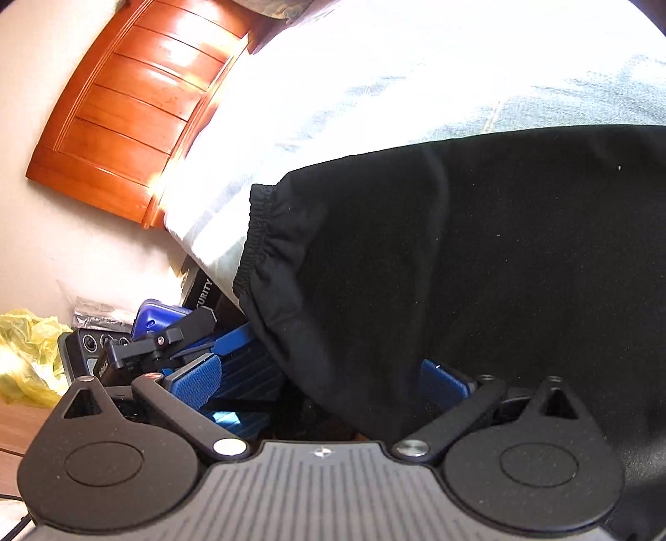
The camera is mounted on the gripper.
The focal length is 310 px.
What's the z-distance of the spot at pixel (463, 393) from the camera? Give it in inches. 3.6 inches
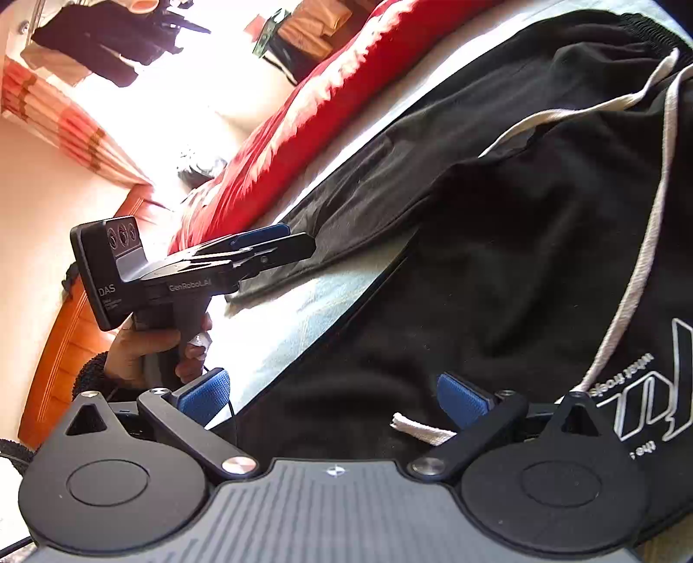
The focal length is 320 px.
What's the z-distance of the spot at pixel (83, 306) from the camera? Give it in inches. 43.8 inches
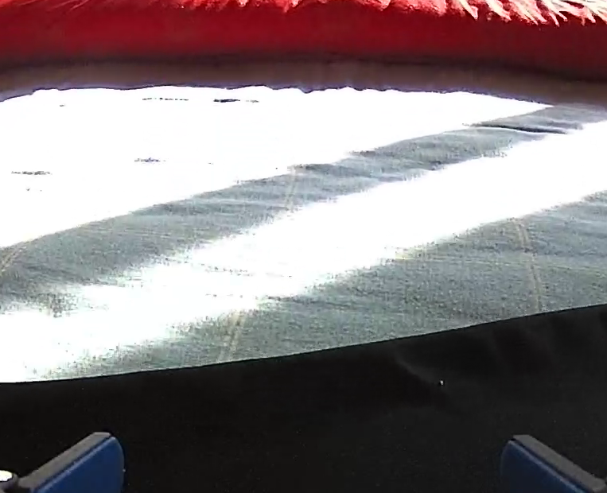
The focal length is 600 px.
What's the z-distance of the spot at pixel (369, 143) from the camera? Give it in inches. 20.4 inches
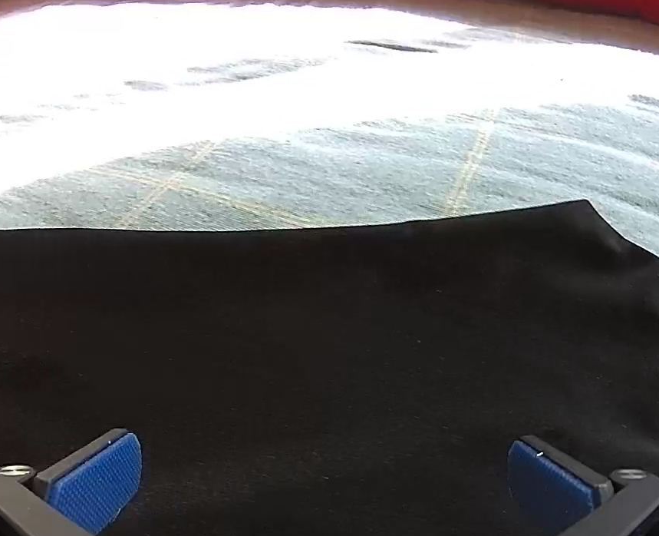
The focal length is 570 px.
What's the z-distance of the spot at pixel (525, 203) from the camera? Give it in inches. 12.1 inches
